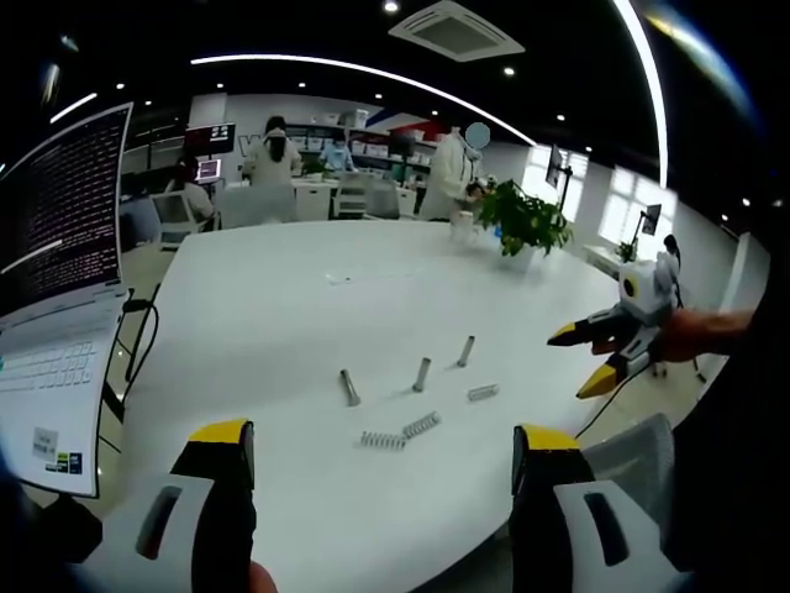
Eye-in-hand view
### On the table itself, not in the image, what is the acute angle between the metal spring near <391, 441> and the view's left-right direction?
0°

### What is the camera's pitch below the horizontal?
28°

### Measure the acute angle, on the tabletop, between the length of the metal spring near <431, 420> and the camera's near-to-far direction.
52°

